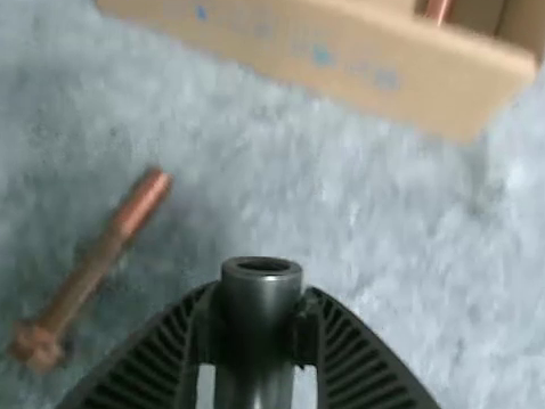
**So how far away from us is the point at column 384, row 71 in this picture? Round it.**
I'd say 7 in.

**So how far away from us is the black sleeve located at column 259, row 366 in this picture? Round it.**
I'd say 5 in.

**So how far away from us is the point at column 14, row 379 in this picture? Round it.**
I'd say 6 in.

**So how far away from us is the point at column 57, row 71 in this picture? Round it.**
I'd say 8 in.

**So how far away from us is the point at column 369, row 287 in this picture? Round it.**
I'd say 7 in.

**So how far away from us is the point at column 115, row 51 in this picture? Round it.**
I'd say 8 in.

